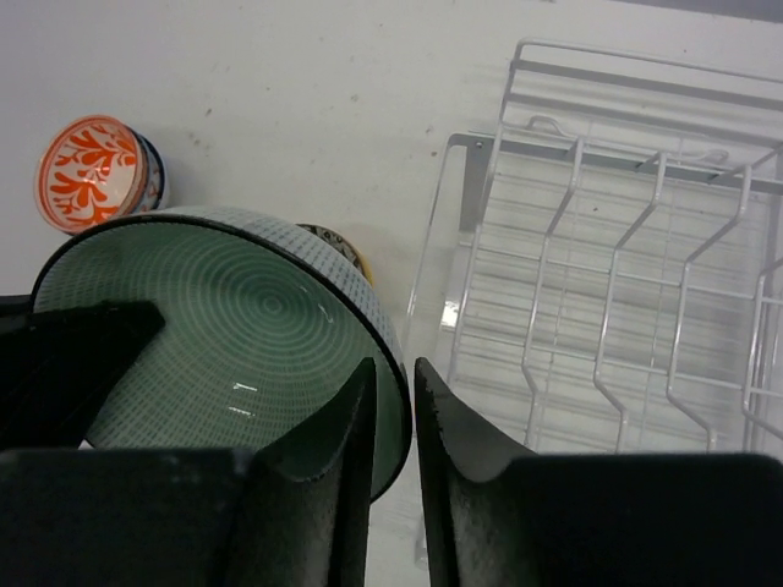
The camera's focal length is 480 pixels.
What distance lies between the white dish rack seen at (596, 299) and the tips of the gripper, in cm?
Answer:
Roughly 37.9 centimetres.
